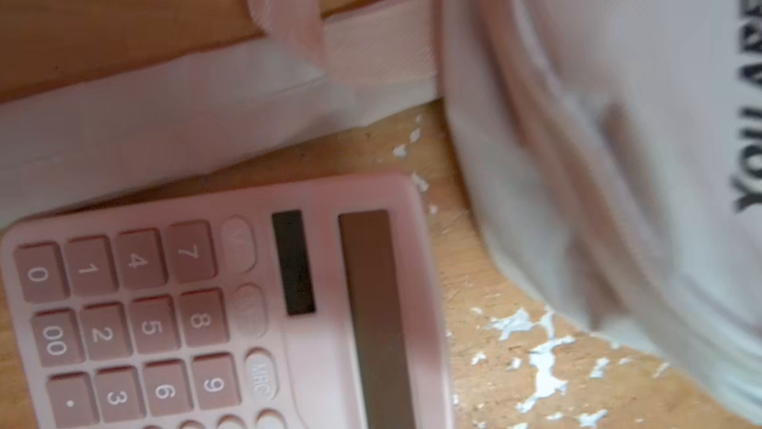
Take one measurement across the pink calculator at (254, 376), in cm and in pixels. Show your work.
Physical size ~ 14.8 cm
Opposite edges: (34, 405), (446, 351)
Apparent size = sqrt((446 - 34)**2 + (405 - 351)**2) = 416 px
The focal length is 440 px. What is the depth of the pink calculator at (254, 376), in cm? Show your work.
Depth = focal length * physical size / apparent size = 440 * 14.8 / 416 = 15.7 cm
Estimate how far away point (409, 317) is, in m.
0.141
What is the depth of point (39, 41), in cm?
15.1
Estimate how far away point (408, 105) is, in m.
0.171
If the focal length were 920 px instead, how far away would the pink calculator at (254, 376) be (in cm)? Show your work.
Depth = focal length * physical size / apparent size = 920 * 14.8 / 416 = 32.7 cm
